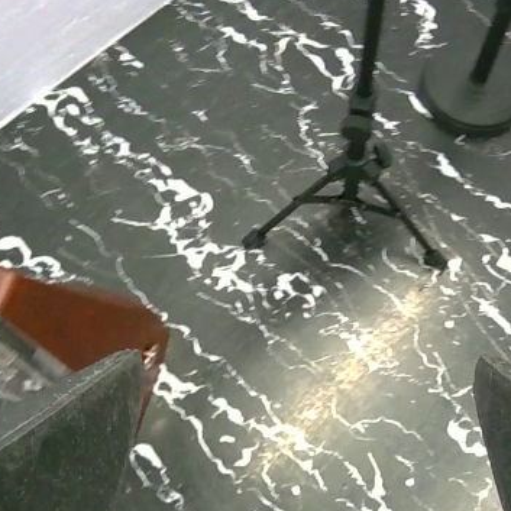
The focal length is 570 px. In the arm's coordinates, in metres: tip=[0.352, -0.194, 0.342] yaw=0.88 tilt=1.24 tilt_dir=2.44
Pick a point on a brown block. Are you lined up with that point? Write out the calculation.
Brown block: at (51, 323)
Where the gripper would land if lowered straight down: (304, 465)
Gap right in the image ≈ -0.150 m
Gap up in the image ≈ 0.067 m
Image right, in the arm's axes = (cos(yaw), sin(yaw)) = (cos(0.88), sin(0.88)) = (0.637, 0.771)
Image up, in the arm's axes = (-sin(yaw), cos(yaw)) = (-0.771, 0.637)
Move = gap right × image right + gap up × image up = -0.150 × (0.637, 0.771) + 0.067 × (-0.771, 0.637) = (-0.147, -0.073) m
Target = tip + move = (0.352, -0.194) + (-0.147, -0.073) = (0.205, -0.267) m
Length of the move = √((-0.147)² + (-0.073)²) = 0.164 m
Lined up (within 0.02 m)? 0.164 ≥ 0.02, so no
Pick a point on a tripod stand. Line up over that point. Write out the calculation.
Tripod stand: at (355, 177)
Where the gripper would land if lowered straight down: (304, 465)
Gap right in the image ≈ 0.039 m
Gap up in the image ≈ 0.219 m
Image right, in the arm's axes = (cos(yaw), sin(yaw)) = (cos(0.88), sin(0.88)) = (0.637, 0.771)
Image up, in the arm's axes = (-sin(yaw), cos(yaw)) = (-0.771, 0.637)
Move = gap right × image right + gap up × image up = 0.039 × (0.637, 0.771) + 0.219 × (-0.771, 0.637) = (-0.144, 0.170) m
Target = tip + move = (0.352, -0.194) + (-0.144, 0.170) = (0.208, -0.024) m
Length of the move = √((-0.144)² + 0.170²) = 0.223 m
Lined up already (within 0.02 m)? 0.223 ≥ 0.02, so no
